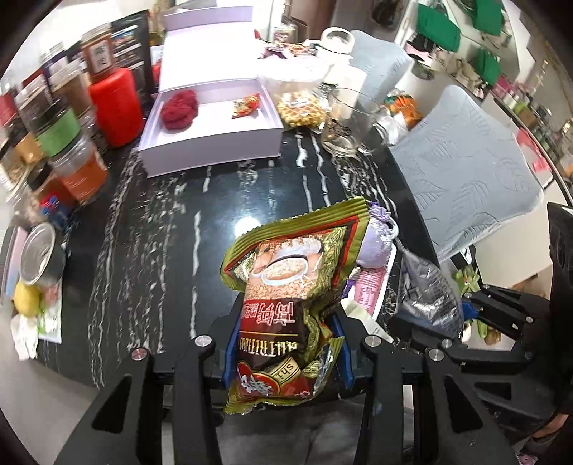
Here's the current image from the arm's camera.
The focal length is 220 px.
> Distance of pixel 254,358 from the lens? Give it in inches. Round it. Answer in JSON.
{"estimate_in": 3}
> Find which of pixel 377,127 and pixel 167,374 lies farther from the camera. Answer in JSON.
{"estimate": "pixel 377,127"}
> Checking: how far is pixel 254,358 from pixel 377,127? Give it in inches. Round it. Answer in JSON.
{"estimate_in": 14}
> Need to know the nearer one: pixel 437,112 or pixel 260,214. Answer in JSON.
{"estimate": "pixel 260,214"}
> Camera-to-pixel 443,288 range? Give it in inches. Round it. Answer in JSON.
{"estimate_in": 5}
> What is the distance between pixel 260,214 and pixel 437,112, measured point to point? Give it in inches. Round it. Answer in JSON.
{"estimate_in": 25}
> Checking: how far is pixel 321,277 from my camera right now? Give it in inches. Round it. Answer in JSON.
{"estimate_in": 3}
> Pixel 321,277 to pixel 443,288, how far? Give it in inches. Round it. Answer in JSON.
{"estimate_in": 4}
